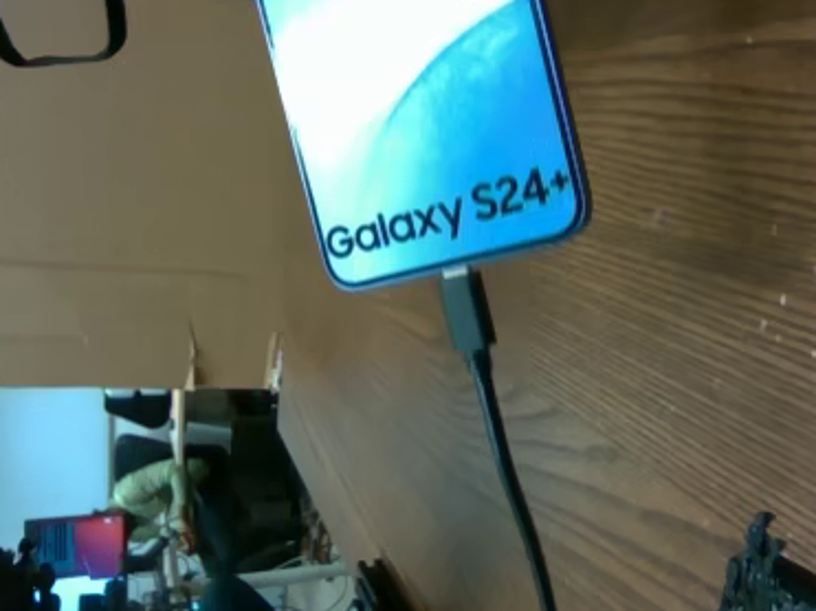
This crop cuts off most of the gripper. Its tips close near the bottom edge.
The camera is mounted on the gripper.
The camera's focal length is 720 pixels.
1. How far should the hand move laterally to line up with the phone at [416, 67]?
Right: 0.8 cm.
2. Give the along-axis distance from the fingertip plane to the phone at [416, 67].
Approximately 11.6 cm.
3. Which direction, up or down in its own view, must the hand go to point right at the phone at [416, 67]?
Up.
